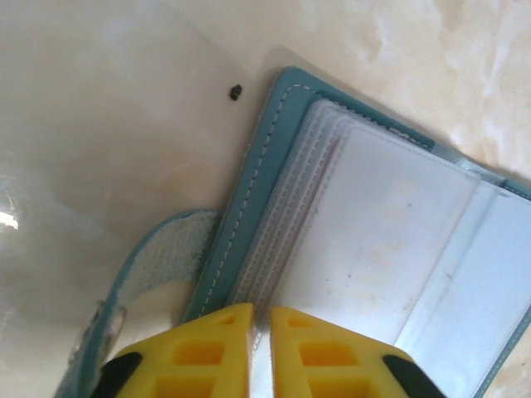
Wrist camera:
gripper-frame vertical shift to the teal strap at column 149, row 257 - Up by 1 inch
